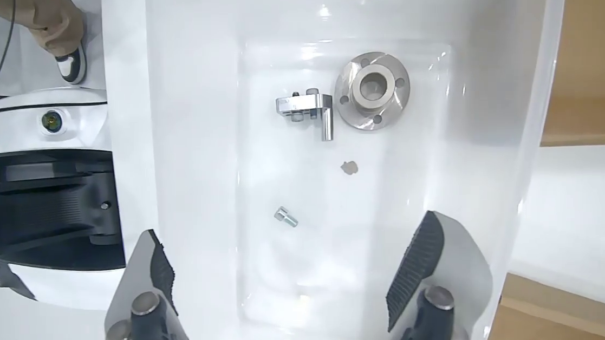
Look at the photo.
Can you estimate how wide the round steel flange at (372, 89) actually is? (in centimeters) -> 5.8
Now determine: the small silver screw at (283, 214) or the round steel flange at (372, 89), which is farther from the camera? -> small silver screw
